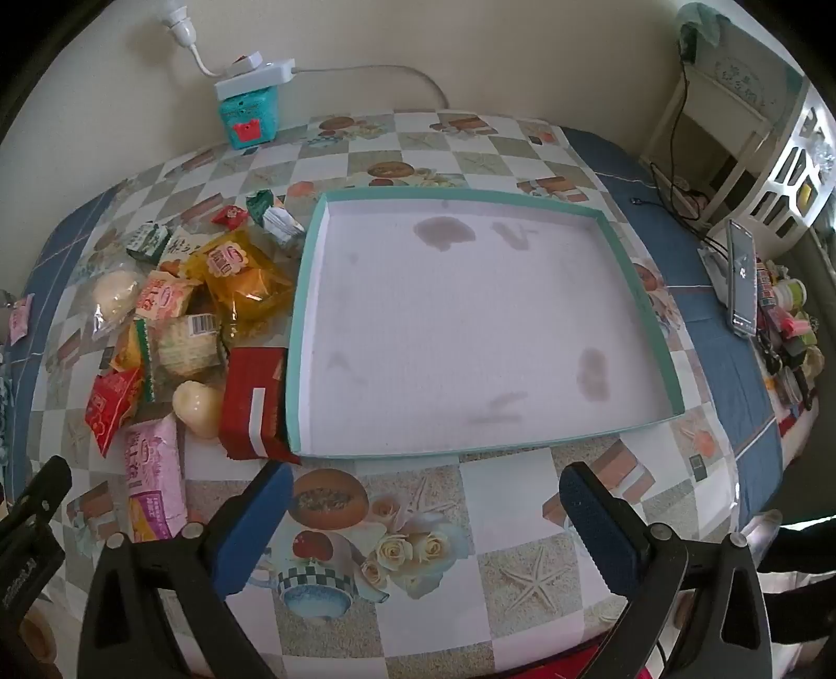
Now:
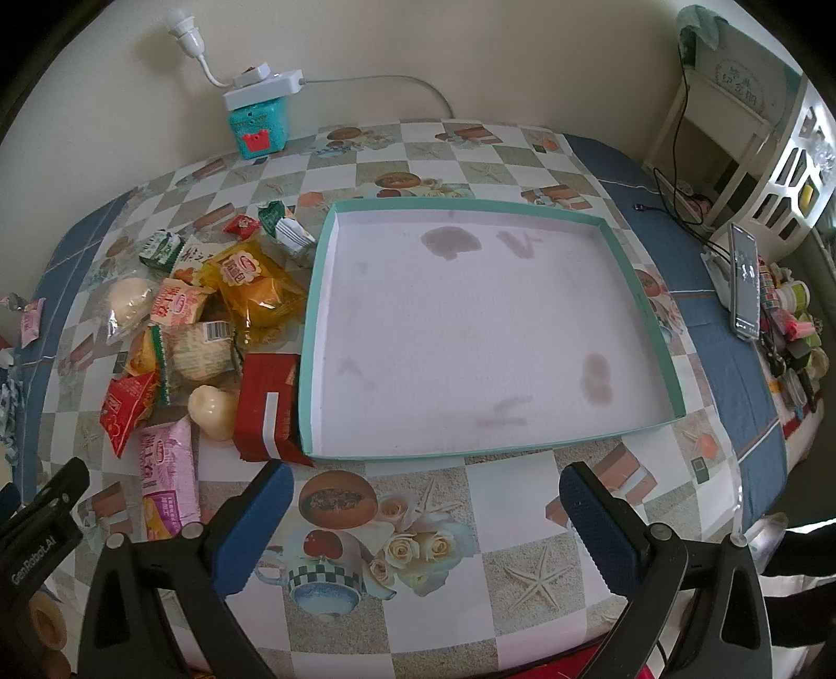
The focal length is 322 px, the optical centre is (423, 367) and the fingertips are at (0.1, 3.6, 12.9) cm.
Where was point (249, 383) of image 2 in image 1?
[235, 379]
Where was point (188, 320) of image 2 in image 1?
[174, 314]
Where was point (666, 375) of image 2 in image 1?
[665, 371]
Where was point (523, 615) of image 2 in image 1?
[520, 617]
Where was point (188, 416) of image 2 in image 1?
[173, 413]
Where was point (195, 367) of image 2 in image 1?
[180, 362]
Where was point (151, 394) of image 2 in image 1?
[136, 390]
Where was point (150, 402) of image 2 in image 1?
[135, 399]
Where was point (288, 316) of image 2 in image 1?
[276, 309]
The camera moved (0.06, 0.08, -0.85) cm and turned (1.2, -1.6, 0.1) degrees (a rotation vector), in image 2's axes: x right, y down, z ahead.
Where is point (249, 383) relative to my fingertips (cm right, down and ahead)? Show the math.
Match in image 1: (235, 379)
Lens distortion: too large to triangulate
Depth ≈ 19.3 cm
Right of the camera ≈ -11.6 cm
Down from the camera ≈ 1.1 cm
From the fingertips = (right, down, depth) - fingertips = (-11.6, 1.1, 19.3) - (0.1, 3.6, 12.9) = (-11.7, -2.5, 6.4) cm
Would closing now pinch that exact spot? no
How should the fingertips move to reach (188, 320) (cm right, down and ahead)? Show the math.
Match in image 1: (174, 314)
Lens distortion: too large to triangulate
Depth ≈ 21.4 cm
Right of the camera ≈ -19.5 cm
Down from the camera ≈ -3.9 cm
From the fingertips = (right, down, depth) - fingertips = (-19.5, -3.9, 21.4) - (0.1, 3.6, 12.9) = (-19.6, -7.5, 8.5) cm
Would closing now pinch that exact spot? no
